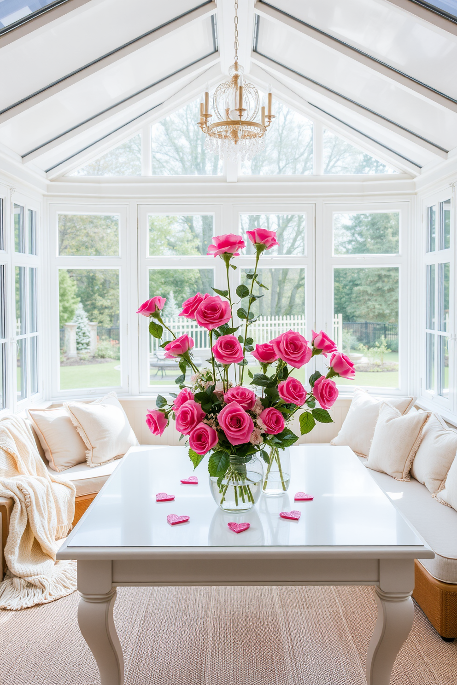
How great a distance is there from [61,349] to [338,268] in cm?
244

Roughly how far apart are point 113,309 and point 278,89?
2.21 metres

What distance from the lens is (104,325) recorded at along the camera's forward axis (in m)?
4.31

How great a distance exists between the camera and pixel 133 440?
3.86 meters

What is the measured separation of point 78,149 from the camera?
12.9ft

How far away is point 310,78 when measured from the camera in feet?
11.6

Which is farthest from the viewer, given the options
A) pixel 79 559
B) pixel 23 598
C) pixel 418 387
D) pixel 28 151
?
pixel 418 387

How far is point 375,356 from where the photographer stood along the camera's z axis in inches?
170

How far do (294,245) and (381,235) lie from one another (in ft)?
2.40

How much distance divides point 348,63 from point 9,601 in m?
3.55

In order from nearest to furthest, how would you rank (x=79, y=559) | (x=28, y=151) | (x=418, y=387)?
(x=79, y=559)
(x=28, y=151)
(x=418, y=387)

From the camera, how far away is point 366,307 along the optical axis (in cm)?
432

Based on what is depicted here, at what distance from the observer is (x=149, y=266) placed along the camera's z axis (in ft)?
14.1

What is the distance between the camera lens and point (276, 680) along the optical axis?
2021 mm

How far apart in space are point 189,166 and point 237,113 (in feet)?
6.75

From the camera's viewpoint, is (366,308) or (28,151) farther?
(366,308)

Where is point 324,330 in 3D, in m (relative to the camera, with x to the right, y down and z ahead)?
(0.82, -0.10, 4.34)

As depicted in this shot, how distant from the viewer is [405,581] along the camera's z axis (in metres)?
1.57

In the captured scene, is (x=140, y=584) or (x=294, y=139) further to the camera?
(x=294, y=139)

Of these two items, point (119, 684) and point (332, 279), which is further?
point (332, 279)

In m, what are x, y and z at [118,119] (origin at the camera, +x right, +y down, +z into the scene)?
(-0.81, -1.65, 3.75)

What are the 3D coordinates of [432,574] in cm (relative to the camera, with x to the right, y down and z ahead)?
(93, 105, 231)

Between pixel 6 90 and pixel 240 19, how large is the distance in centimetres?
142
